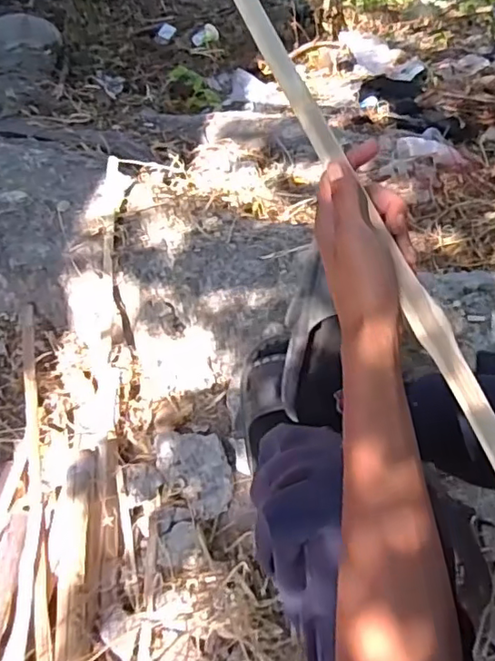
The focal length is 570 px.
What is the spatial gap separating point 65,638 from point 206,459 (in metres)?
0.315

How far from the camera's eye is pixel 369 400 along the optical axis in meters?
0.400

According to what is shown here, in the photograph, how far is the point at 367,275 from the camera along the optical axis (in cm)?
40.2

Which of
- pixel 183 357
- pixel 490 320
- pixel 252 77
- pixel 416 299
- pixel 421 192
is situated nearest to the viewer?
pixel 416 299

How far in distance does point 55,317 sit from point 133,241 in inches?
8.35

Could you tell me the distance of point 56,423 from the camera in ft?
3.607

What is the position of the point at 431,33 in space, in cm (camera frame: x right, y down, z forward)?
(82.2, -133.0, 236.1)

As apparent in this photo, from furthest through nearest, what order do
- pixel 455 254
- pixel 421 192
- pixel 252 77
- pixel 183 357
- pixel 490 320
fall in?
1. pixel 252 77
2. pixel 421 192
3. pixel 455 254
4. pixel 183 357
5. pixel 490 320

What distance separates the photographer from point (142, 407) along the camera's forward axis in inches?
43.55

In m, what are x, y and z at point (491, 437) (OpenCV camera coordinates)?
(0.168, 0.073, 0.389)

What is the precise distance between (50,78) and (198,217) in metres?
1.083

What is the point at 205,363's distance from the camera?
3.632 feet

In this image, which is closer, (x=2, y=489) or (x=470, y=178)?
(x=2, y=489)

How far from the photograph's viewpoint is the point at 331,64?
2.142 m

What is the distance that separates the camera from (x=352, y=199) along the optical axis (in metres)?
0.407

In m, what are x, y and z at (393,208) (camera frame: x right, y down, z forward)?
(0.112, -0.094, 0.422)

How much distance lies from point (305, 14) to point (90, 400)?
7.073 ft

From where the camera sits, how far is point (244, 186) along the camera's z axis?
1.471m

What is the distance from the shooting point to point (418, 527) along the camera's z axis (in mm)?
382

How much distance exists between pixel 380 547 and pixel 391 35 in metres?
2.553

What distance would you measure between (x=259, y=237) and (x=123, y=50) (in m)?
1.426

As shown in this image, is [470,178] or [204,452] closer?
[204,452]
